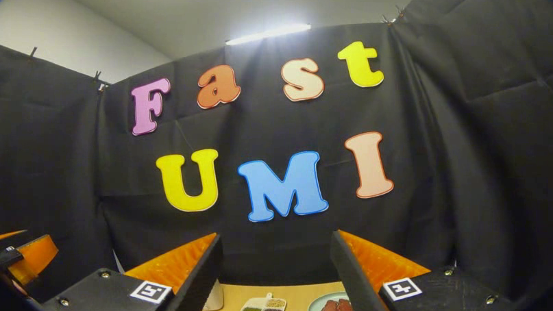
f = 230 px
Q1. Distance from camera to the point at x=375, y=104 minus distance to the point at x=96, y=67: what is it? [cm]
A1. -66.5

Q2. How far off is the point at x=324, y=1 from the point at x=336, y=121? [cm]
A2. 210.9

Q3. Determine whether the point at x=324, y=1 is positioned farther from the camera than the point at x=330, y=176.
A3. yes

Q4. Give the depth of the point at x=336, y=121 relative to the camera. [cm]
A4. 92.9

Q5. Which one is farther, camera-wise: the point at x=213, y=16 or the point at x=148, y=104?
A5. point at x=213, y=16

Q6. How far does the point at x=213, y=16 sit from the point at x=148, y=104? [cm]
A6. 189.3

